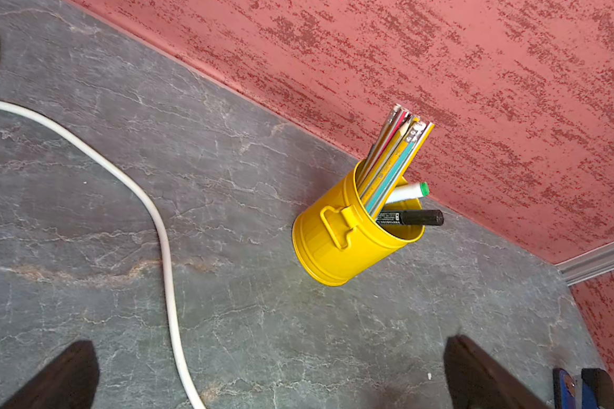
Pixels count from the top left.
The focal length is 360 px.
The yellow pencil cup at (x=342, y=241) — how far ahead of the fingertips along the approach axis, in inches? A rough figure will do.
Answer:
Approximately 9 in
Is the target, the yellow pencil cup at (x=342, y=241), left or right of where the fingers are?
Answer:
Right
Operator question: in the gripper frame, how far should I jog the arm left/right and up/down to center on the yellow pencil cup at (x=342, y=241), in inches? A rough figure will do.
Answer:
Right: 3 in; down: 6 in
